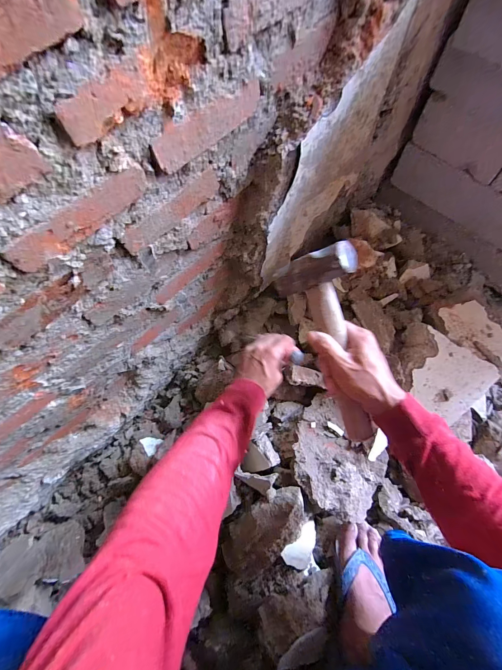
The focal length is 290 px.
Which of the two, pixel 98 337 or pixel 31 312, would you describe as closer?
pixel 31 312

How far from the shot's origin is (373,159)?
26.22 inches

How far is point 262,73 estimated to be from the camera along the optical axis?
1.157 ft

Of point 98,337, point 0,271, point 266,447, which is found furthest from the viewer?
point 266,447

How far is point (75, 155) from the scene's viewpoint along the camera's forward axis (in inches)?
10.58

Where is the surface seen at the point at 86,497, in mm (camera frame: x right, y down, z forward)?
(-358, 360, 619)

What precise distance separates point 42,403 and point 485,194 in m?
0.97

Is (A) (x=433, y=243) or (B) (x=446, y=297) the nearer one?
(B) (x=446, y=297)

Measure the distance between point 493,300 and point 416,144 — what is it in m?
0.45

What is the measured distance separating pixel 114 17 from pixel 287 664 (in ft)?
2.43

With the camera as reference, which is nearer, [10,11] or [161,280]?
[10,11]

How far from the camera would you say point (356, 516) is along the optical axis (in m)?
0.47

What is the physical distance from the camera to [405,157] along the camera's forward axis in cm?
73.5

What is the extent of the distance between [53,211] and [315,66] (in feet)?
1.22

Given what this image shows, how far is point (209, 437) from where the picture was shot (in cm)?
36.4

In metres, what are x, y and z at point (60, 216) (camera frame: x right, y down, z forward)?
(-0.176, -0.108, 0.285)

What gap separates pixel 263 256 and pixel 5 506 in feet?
2.14

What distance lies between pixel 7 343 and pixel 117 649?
0.31m

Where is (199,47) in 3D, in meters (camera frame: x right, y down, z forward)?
(-0.047, -0.264, 0.292)

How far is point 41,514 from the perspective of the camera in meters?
0.61

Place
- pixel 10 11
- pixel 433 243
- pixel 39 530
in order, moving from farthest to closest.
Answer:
pixel 433 243, pixel 39 530, pixel 10 11

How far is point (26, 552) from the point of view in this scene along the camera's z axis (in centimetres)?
54.7

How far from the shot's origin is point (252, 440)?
1.729ft
